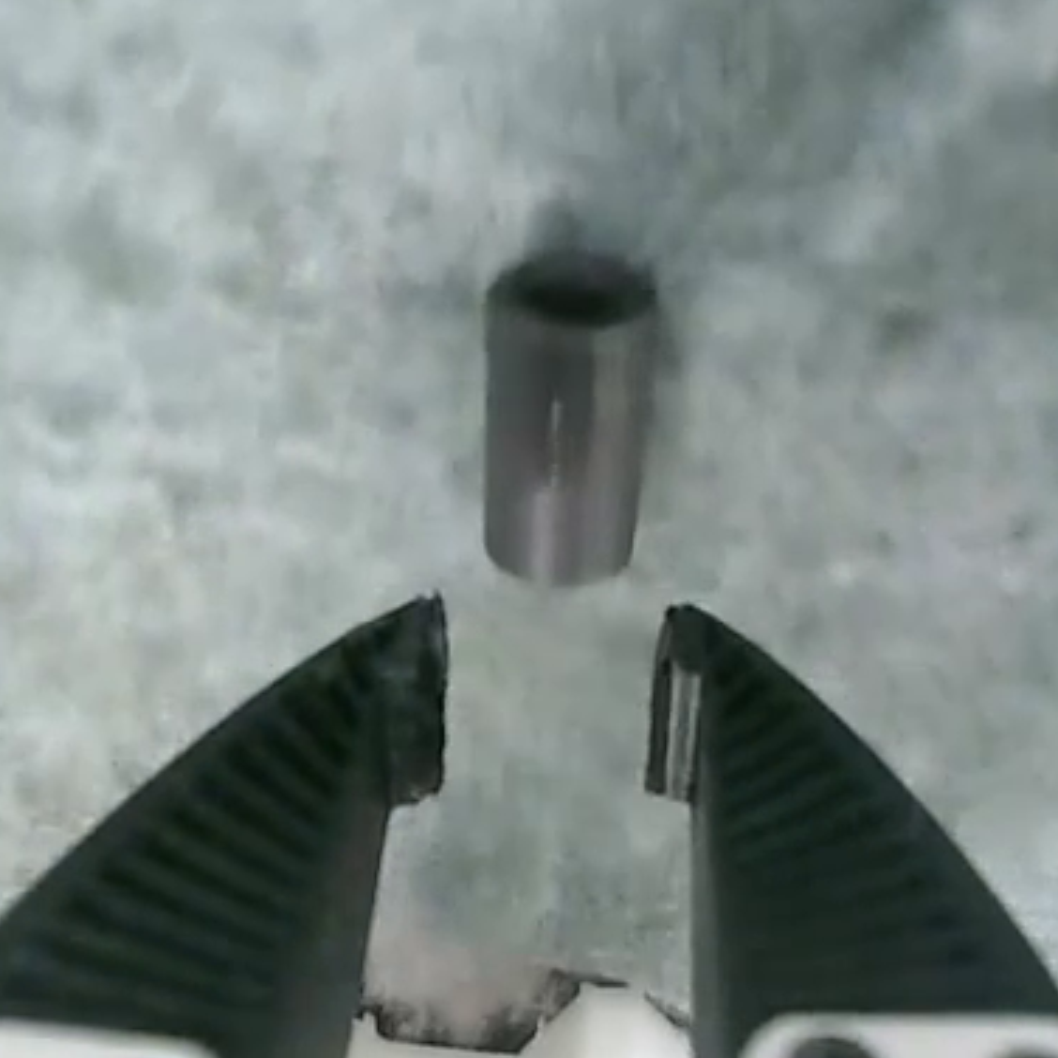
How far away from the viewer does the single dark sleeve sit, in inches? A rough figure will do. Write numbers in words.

five inches

